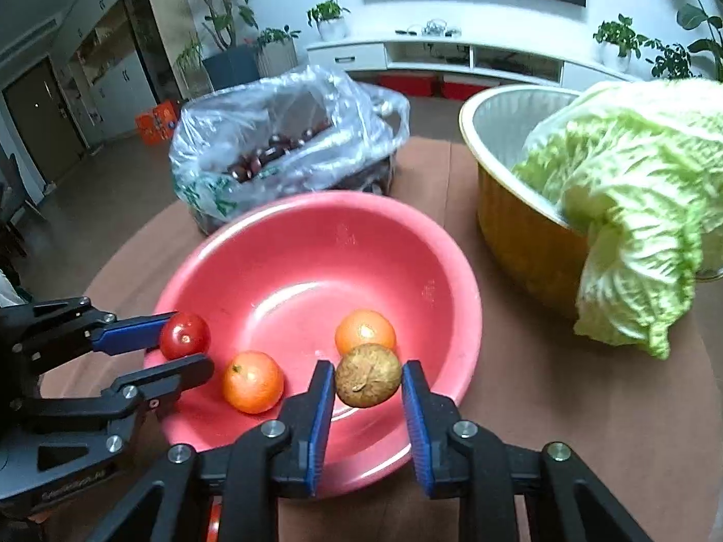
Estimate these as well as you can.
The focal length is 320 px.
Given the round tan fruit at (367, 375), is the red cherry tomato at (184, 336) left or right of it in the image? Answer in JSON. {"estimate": "left"}
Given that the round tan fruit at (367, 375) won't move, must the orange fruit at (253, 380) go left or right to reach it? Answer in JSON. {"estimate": "right"}
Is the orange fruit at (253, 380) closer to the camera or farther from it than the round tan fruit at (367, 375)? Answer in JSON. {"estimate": "farther"}
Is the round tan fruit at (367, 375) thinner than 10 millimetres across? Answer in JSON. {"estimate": false}
